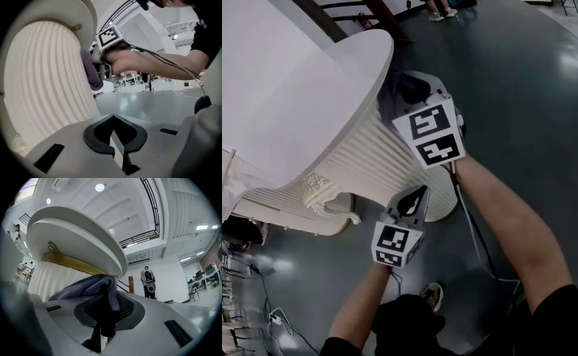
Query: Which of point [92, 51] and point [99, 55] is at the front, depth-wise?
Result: point [99, 55]
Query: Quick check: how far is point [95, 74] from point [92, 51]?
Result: about 7.9 cm
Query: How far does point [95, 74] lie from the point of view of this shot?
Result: about 15.5 cm
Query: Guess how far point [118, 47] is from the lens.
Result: about 12.4 cm
